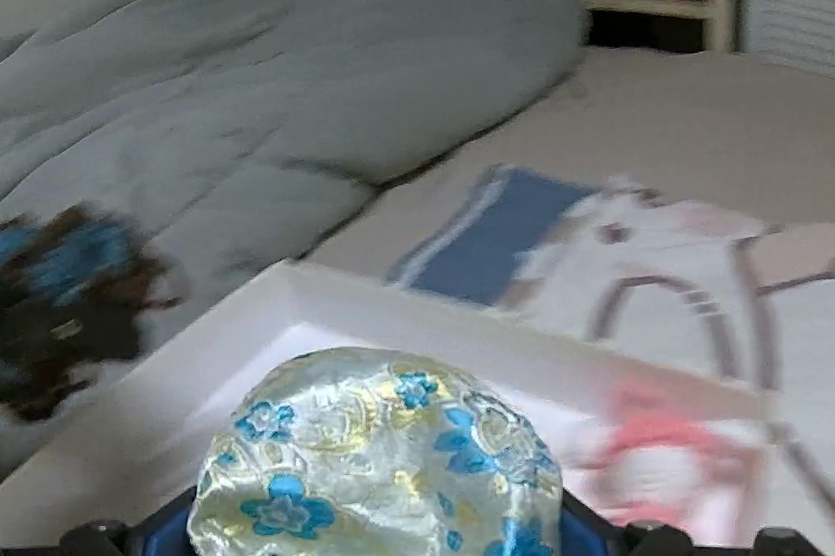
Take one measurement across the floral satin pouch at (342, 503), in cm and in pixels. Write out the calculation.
Real size ≈ 7.2 cm
Endpoints: (191, 508), (562, 498)
Size in pixels = √((562 - 191)² + (508 - 498)²) = 371 px
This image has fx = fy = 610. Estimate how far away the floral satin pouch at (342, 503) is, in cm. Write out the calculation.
Distance from the camera = focal length · real size / size in pixels = 610 · 7.2 / 371 = 11.8 cm
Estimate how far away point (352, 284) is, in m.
0.36
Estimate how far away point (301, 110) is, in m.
0.50
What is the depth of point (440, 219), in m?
0.52
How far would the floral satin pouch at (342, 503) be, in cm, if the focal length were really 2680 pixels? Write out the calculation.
Distance from the camera = focal length · real size / size in pixels = 2680 · 7.2 / 371 = 52.0 cm
